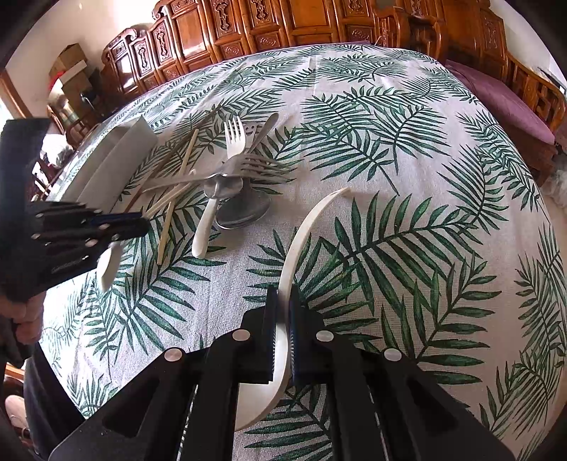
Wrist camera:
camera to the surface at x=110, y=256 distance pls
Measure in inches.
Its depth is about 5.9 inches.

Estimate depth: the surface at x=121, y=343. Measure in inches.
Roughly 5.3 inches from the viewpoint.

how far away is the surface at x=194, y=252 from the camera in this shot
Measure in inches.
Its depth is about 5.9 inches.

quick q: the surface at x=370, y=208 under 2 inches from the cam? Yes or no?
No.

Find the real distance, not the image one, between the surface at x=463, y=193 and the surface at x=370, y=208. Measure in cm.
It comes to 9.1 centimeters.

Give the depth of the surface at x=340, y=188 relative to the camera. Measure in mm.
Estimated at 161 millimeters.

